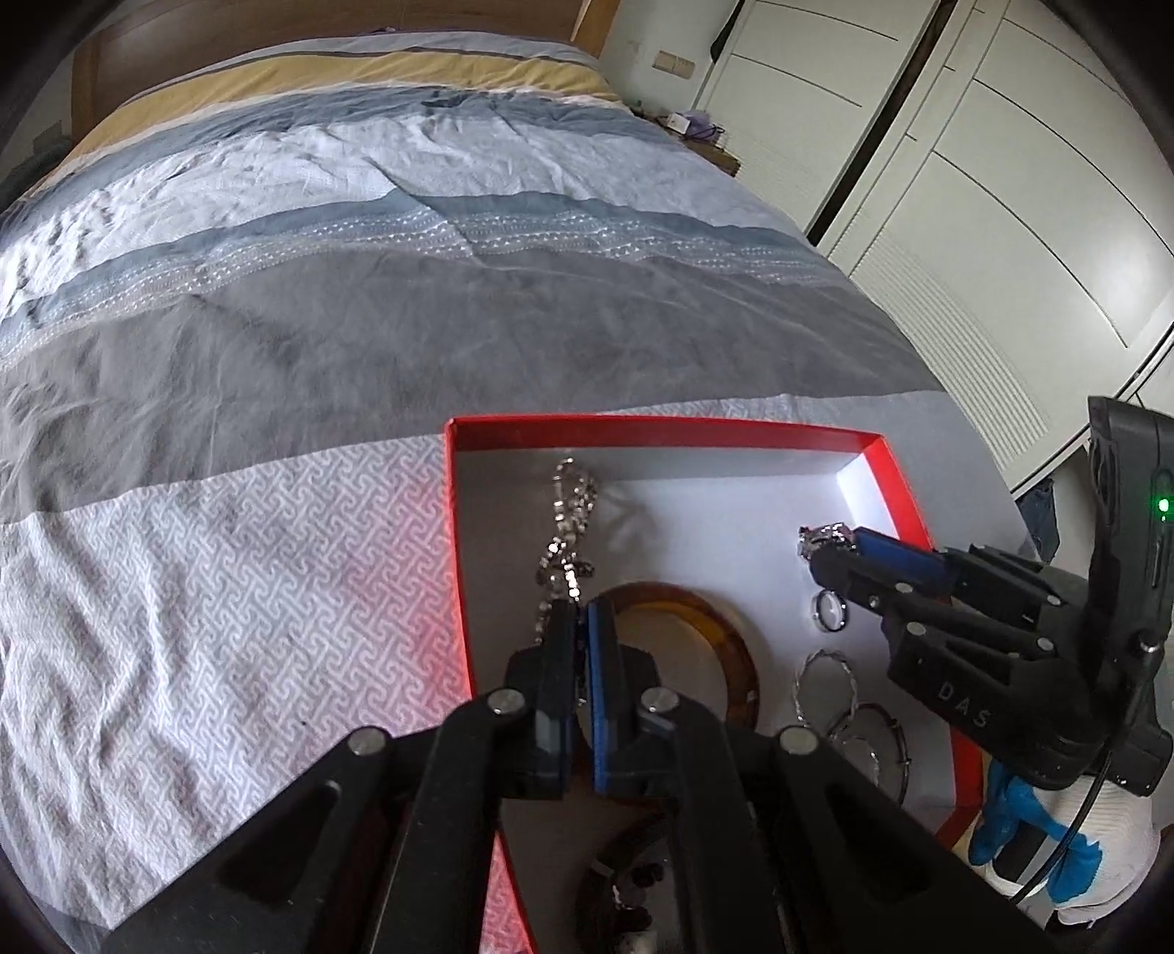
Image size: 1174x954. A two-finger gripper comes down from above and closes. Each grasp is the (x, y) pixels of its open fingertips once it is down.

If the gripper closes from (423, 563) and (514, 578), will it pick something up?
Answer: No

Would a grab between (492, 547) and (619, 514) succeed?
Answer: No

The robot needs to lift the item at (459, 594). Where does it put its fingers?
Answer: [[416, 647], [503, 641]]

